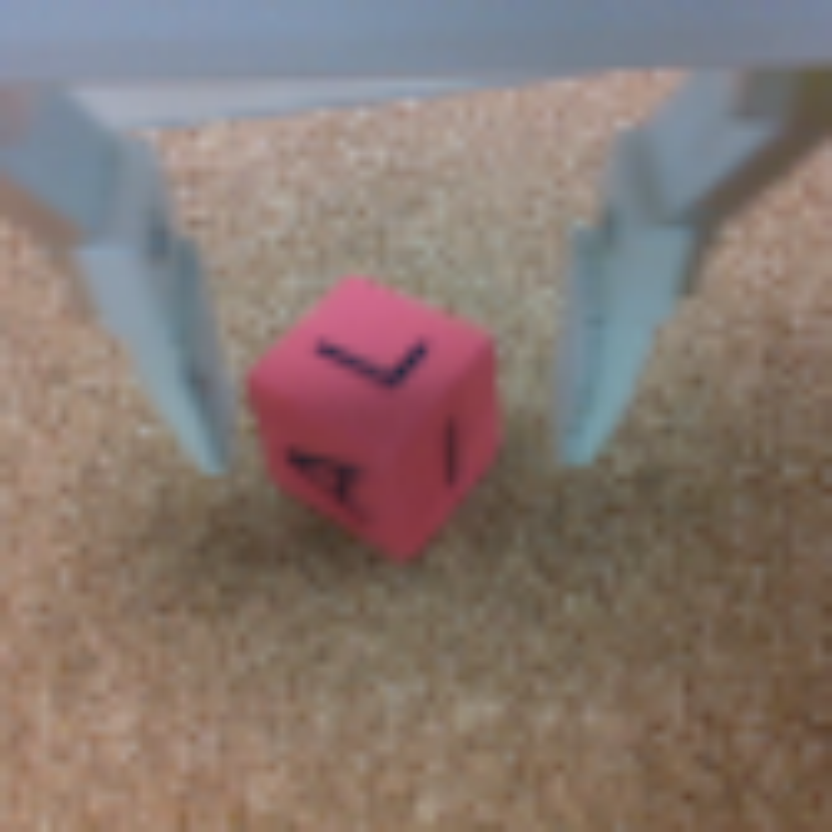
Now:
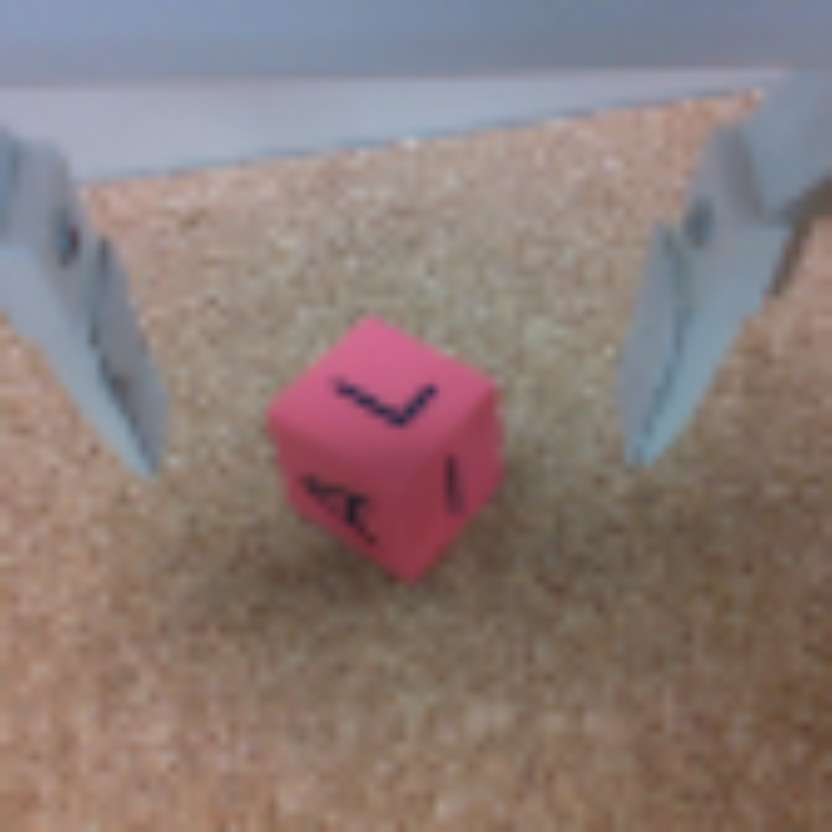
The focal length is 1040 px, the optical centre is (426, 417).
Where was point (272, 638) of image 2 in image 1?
[246, 622]
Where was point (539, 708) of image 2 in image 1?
[533, 702]
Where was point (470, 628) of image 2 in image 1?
[460, 614]
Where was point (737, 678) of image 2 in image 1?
[749, 673]
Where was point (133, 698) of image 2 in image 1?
[95, 684]
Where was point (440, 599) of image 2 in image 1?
[429, 582]
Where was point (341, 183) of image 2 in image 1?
[335, 141]
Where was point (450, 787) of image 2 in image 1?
[434, 786]
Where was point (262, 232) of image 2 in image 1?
[250, 192]
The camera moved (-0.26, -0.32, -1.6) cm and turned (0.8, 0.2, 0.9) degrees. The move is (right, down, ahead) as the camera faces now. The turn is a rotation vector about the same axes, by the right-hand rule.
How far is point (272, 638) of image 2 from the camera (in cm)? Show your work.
In image 1: (246, 622)
Lens distortion: small
Without the rotation = (246, 622) rotated by (-0.8, -0.2, -0.9) degrees = (245, 640)
Parallax in x = 245 - 272 = -27 px
Pixels from centre = 245 - 426 = -181 px
Depth = (focal length · move right - pixels from centre · move ahead) / parallax = (1040 · (-0.26) - (-181) · (-1.6)) / (-27) = (-270.4 - 289.6) / (-27) = -560 / (-27) = 20.7 cm
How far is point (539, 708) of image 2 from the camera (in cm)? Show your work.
In image 1: (533, 702)
Lens distortion: small
Without the rotation = (533, 702) rotated by (-0.8, -0.2, -0.9) degrees = (534, 716)
Parallax in y = 716 - 708 = 8 px, too small to triangulate
Depth by eye ≈ 19.9 cm
